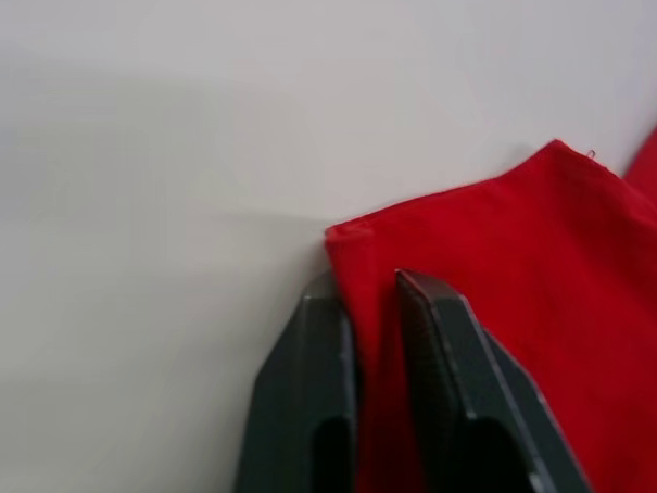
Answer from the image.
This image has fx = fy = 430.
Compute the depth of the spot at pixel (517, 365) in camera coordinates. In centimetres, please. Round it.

About 6 cm from the camera.

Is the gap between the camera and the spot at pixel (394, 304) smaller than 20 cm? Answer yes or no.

Yes

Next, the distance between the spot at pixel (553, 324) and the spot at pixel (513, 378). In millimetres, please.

Around 63 mm.

